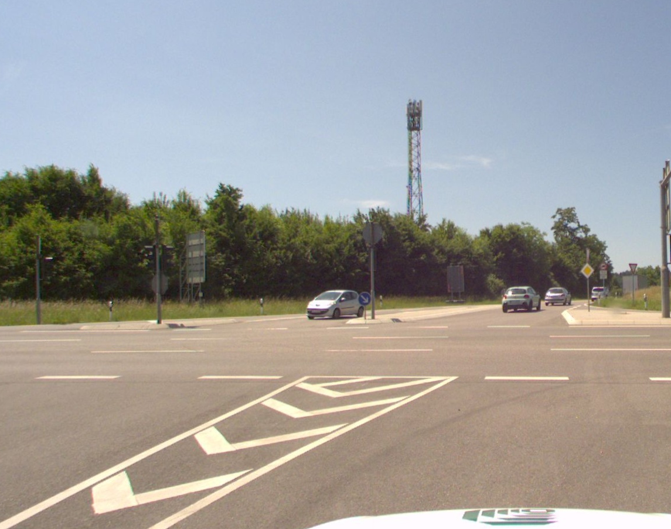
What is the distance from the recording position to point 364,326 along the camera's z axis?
23.0 m

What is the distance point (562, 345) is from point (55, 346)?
15.0m

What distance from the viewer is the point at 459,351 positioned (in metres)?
13.7

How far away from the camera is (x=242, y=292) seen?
5519 cm

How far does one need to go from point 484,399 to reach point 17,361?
1222 cm

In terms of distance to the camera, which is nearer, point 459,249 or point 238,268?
point 238,268

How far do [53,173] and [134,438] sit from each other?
5598cm

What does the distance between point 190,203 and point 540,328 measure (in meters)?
46.2

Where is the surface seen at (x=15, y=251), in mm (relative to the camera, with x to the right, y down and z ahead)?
(-21458, -698, 49015)

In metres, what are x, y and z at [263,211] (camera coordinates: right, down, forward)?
(-6.35, -5.22, 62.81)

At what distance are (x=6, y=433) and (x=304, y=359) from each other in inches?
264

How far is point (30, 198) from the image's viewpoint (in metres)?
58.2

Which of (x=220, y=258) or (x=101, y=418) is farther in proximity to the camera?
(x=220, y=258)

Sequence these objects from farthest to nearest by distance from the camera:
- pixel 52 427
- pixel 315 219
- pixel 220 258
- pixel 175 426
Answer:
pixel 315 219 > pixel 220 258 > pixel 52 427 > pixel 175 426

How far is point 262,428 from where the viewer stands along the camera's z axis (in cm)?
698

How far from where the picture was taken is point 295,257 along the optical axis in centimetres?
5752

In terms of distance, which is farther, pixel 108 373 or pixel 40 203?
pixel 40 203

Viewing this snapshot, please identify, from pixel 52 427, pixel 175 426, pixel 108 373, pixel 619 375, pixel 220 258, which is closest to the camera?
pixel 175 426

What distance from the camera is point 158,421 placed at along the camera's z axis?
7765 millimetres

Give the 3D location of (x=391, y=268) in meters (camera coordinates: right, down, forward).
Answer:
(6.20, 0.37, 60.24)

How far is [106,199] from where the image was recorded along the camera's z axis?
2334 inches

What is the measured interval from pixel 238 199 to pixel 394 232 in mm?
15211

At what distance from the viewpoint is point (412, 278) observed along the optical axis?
62.4 meters
